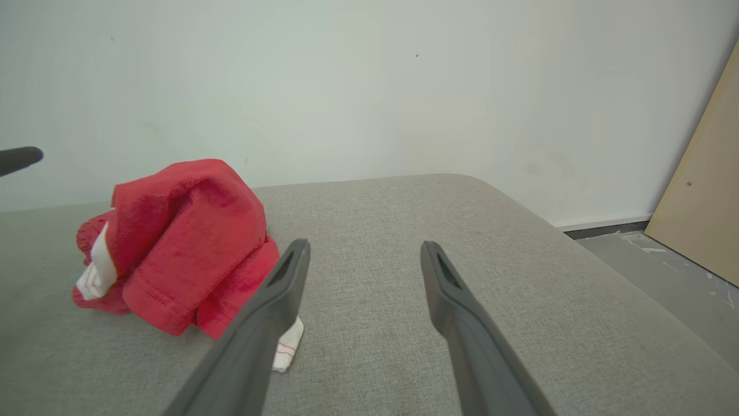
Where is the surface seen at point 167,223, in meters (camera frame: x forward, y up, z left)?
(0.188, 0.005, 0.135)

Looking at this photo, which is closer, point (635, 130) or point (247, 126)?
point (247, 126)

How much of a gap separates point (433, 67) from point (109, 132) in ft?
2.223

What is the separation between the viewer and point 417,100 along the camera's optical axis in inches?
24.70

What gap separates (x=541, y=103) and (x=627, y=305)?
61.3 centimetres

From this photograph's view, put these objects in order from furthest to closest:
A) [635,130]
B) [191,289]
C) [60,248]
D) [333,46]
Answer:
1. [635,130]
2. [333,46]
3. [60,248]
4. [191,289]

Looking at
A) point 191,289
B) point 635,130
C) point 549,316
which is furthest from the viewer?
point 635,130

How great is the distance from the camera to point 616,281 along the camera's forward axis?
27.1 cm

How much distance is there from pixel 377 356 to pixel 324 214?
0.687 ft

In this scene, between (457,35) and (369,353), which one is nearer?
(369,353)

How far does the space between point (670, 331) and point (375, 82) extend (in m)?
0.594

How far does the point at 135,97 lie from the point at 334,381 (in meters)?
0.653

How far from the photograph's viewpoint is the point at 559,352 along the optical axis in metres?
0.202

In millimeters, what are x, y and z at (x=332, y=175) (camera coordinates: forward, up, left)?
(672, 130, 87)

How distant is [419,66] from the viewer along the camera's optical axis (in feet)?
1.954

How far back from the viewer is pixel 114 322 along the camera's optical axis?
8.41 inches

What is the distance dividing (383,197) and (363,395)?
290mm

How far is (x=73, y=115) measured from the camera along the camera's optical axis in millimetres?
520

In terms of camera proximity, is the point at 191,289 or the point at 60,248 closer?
the point at 191,289

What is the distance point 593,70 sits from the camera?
662 millimetres

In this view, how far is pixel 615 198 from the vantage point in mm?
889

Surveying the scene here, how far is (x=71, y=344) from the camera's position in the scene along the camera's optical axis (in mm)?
198

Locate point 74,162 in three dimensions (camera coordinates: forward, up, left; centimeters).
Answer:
(55.7, 14.1, 60.9)
